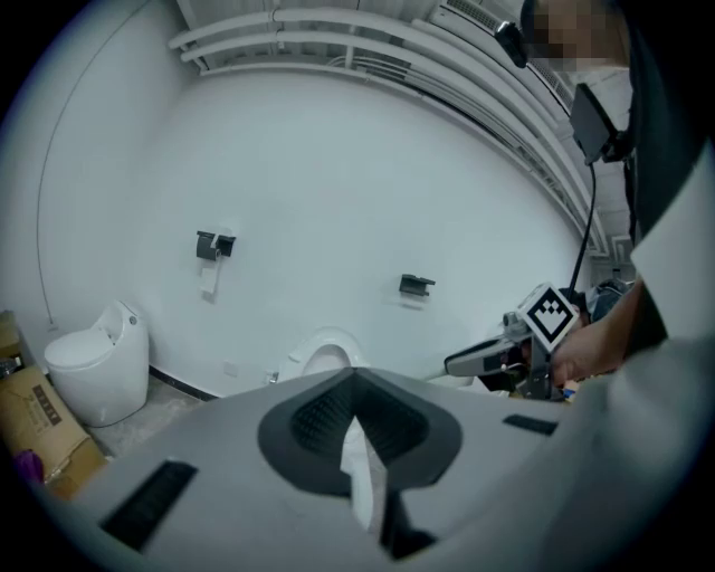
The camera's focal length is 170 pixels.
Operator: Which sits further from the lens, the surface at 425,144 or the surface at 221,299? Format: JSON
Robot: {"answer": "surface at 425,144"}
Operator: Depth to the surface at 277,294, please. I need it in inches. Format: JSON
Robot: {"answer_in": 33.7}
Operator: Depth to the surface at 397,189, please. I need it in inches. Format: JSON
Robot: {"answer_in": 36.8}
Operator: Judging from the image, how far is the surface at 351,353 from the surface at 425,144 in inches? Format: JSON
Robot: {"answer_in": 55.4}
